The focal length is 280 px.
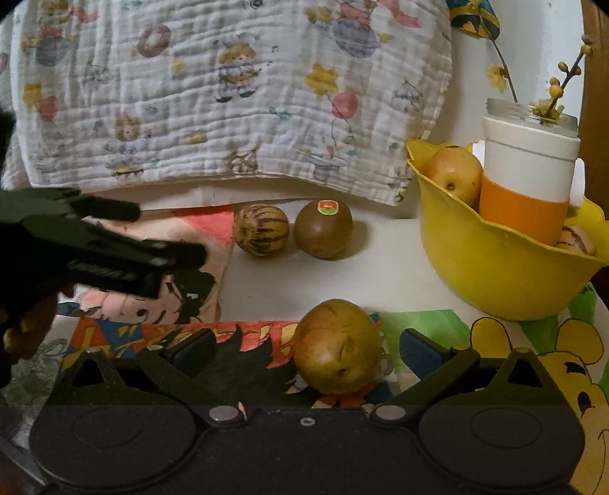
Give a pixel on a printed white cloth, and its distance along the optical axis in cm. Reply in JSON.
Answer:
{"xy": [228, 95], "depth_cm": 21.4}

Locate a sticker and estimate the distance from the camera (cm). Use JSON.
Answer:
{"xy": [328, 207], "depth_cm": 25.1}

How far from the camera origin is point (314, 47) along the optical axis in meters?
0.187

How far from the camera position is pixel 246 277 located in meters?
0.252

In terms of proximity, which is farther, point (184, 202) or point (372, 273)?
point (184, 202)

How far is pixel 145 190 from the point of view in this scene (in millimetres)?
267

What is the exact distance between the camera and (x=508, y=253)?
14.2cm

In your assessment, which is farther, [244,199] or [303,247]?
[244,199]

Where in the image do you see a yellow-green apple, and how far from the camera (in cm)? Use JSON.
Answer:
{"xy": [337, 347], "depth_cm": 13.6}

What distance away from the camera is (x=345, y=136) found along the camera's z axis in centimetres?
23.7

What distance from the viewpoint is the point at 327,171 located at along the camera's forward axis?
0.845ft

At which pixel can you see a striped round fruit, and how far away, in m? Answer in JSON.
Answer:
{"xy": [261, 230], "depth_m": 0.245}

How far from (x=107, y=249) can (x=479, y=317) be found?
0.257 meters

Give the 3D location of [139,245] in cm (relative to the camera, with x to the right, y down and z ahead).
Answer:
(-9.0, -0.9, 13.2)

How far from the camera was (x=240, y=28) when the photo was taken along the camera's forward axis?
17.6 centimetres

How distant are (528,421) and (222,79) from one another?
28.3cm

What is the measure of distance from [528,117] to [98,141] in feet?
1.210

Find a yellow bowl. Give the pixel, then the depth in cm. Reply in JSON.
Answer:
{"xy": [495, 274], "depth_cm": 16.3}

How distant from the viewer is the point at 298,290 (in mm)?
238

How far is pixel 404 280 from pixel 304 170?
136 millimetres

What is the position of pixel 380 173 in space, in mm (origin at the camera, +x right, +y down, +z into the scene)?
(71, -87, 264)

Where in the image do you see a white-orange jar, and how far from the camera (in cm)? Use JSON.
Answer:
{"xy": [527, 183], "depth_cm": 14.4}

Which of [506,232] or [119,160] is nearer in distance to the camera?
[506,232]
